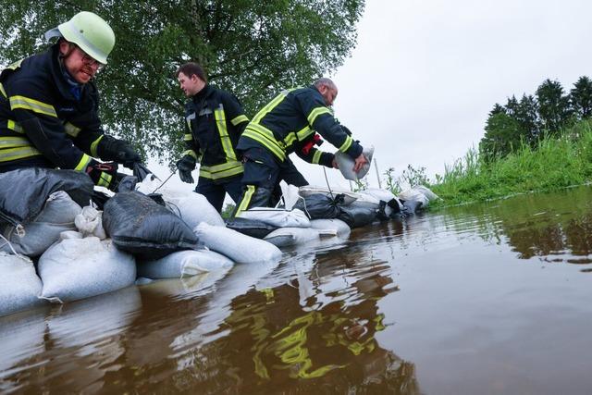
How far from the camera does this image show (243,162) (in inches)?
168

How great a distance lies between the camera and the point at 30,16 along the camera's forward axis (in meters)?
10.1

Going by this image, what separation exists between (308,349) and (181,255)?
1.73m

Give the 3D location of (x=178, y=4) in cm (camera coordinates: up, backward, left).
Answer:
(464, -1060, 283)

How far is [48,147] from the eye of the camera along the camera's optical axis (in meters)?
2.75

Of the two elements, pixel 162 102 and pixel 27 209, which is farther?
pixel 162 102

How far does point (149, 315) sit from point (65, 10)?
10.4 metres

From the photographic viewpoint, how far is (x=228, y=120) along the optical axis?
4398 millimetres

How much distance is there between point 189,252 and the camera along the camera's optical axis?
2.41 m

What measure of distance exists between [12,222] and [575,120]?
886cm

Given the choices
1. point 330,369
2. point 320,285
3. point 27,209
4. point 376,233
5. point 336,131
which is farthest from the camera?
point 336,131

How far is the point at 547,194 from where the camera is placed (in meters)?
4.29

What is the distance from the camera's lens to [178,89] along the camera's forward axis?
10617 mm

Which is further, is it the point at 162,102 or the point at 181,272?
the point at 162,102

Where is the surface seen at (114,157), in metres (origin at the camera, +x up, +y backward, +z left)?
(0.33, -3.67, 1.51)

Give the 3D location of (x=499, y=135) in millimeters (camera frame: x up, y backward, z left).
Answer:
(7522, -53562, -24644)

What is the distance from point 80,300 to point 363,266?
53.1 inches

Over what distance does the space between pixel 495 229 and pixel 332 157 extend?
3.03 meters

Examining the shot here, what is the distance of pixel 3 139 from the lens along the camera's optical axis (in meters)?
2.71

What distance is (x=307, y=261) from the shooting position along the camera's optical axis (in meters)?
2.06

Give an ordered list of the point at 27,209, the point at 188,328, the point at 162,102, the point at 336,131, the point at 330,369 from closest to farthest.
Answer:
the point at 330,369 < the point at 188,328 < the point at 27,209 < the point at 336,131 < the point at 162,102

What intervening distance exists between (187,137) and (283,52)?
7.31 meters

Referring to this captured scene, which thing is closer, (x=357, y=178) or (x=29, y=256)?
(x=29, y=256)
